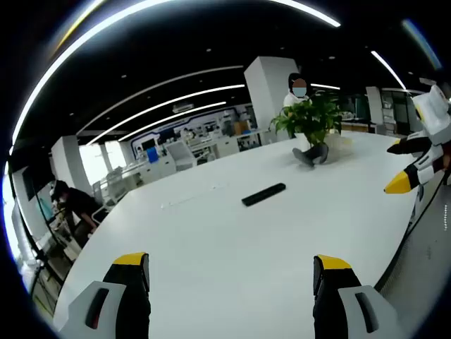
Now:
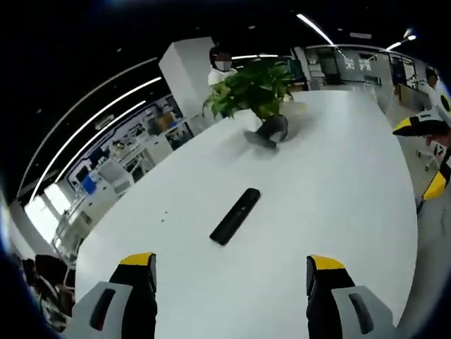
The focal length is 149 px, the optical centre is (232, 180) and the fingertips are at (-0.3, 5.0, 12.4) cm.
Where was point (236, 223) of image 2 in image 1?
[262, 197]
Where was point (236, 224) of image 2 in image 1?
[262, 198]
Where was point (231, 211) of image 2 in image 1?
[262, 191]
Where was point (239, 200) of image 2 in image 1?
[270, 187]
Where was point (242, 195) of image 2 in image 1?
[273, 185]
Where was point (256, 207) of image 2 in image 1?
[279, 194]
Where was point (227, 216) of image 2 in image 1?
[258, 193]
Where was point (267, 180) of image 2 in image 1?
[295, 183]
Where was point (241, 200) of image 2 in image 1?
[271, 187]
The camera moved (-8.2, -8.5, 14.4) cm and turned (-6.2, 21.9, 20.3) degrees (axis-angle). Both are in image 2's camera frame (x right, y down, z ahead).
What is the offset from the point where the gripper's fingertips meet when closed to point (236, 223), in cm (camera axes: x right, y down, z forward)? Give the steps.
Same point in image 1: (262, 197)
Lens distortion: small
With the camera's turn undone = (262, 197) rotated by (6.2, -21.9, -20.3) degrees = (207, 180)
Parallax in y = 180 - 223 = -43 px
Pixels from centre = 180 - 180 = 0 px
Depth = (focal length × move down - pixels from centre × move ahead) / parallax = (149 × (-8.5) - 0 × 14.4) / (-43) = (-1266.5 - 0) / (-43) = -1266.5 / (-43) = 29.5 cm
Right of the camera ≈ 0.8 cm
Down from the camera ≈ 8.8 cm
Offset = (right, down, depth) - fingertips = (0.8, 8.8, 29.5) - (-0.3, 5.0, 12.4) = (1.1, 3.8, 17.1) cm
Is that point where the fingertips would close? no
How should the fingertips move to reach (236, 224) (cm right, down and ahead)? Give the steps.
Same point in image 1: (262, 198)
Lens distortion: small
With the camera's turn undone = (262, 198) rotated by (6.2, -21.9, -20.3) degrees = (207, 181)
Parallax in y = 181 - 224 = -43 px
Pixels from centre = 181 - 180 = 1 px
Depth = (focal length × move down - pixels from centre × move ahead) / parallax = (149 × (-8.5) - 1 × 14.4) / (-43) = (-1266.5 - 14.4) / (-43) = -1280.9 / (-43) = 29.8 cm
Right of the camera ≈ 0.7 cm
Down from the camera ≈ 9.0 cm
Offset = (right, down, depth) - fingertips = (0.7, 9.0, 29.8) - (-0.3, 5.0, 12.4) = (1.0, 4.0, 17.4) cm
Is that point where the fingertips would close? no
